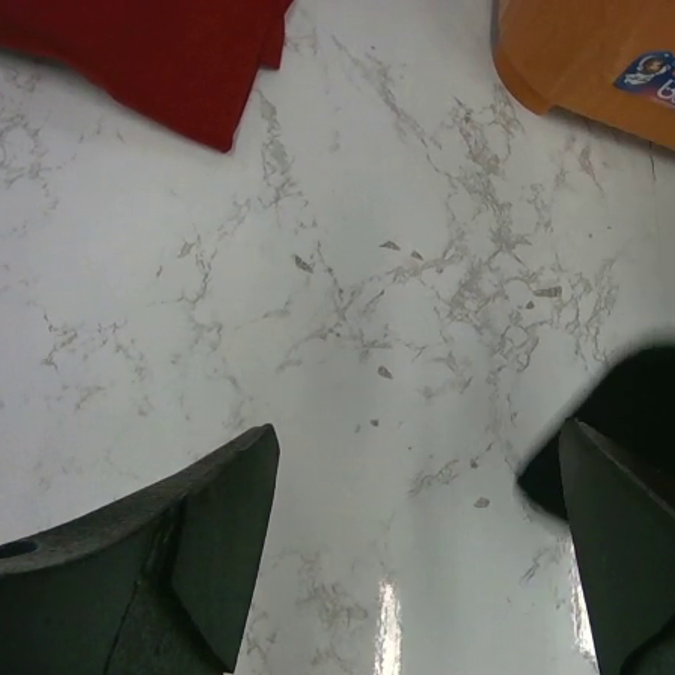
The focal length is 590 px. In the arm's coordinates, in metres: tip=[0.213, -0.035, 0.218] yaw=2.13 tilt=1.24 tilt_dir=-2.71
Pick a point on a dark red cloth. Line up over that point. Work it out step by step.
Dark red cloth: at (181, 61)
Where the gripper would land: (295, 512)
Error right in the image: about -0.093 m
Error up in the image: about 0.268 m
Image right, in the arm's axes = (cos(yaw), sin(yaw)) = (cos(2.13), sin(2.13)) = (-0.531, 0.848)
Image up, in the arm's axes = (-sin(yaw), cos(yaw)) = (-0.848, -0.531)
Move = error right * image right + error up * image up = -0.093 * (-0.531, 0.848) + 0.268 * (-0.848, -0.531) = (-0.178, -0.221) m
New position = tip + move = (0.213, -0.035) + (-0.178, -0.221) = (0.035, -0.256) m
Distance to move = sqrt((-0.178)^2 + (-0.221)^2) = 0.284 m
Already lined up (within 0.02 m)? 0.284 >= 0.02, so no
